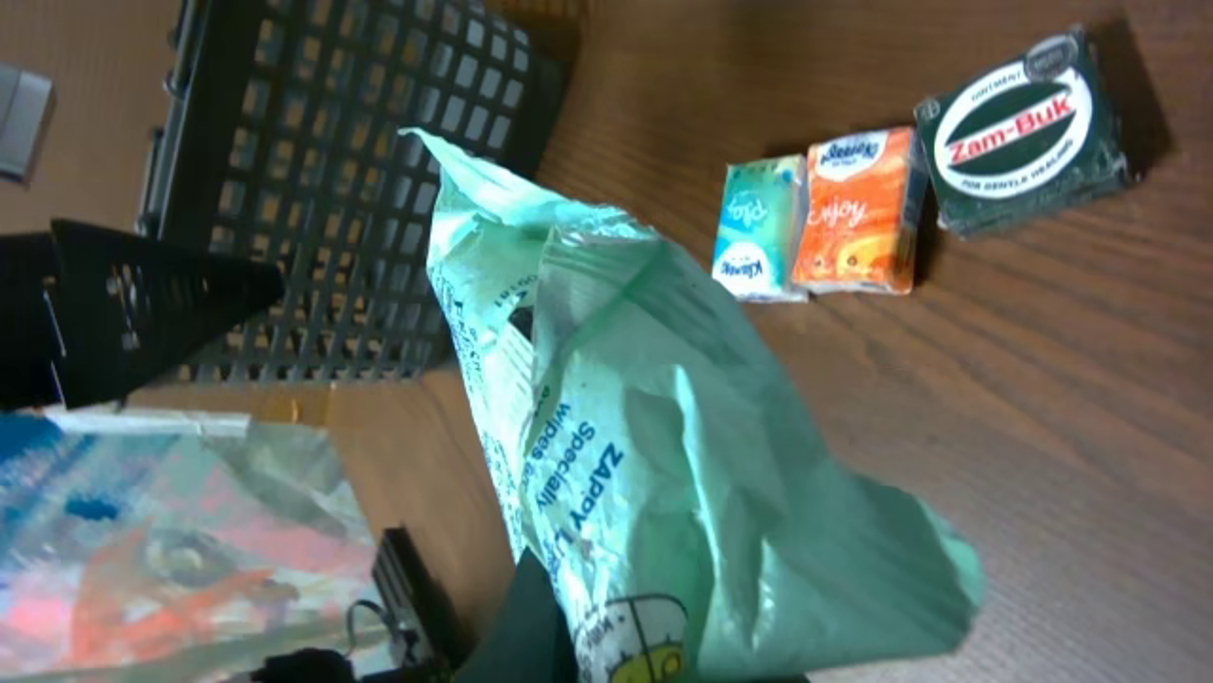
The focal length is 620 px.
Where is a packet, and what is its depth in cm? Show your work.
Location: (865, 167)
Endpoints: (852, 288), (871, 132)
Size in pixels = √((871 - 852)² + (288 - 132)²) = 157 px
True size ≈ 7.4 cm
Depth = focal length · true size / size in pixels = 620 · 7.4 / 157 = 29.2 cm
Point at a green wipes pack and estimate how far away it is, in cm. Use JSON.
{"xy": [747, 566], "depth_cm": 6.7}
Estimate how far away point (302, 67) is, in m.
0.414
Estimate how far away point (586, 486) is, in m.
0.071
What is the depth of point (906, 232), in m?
0.271
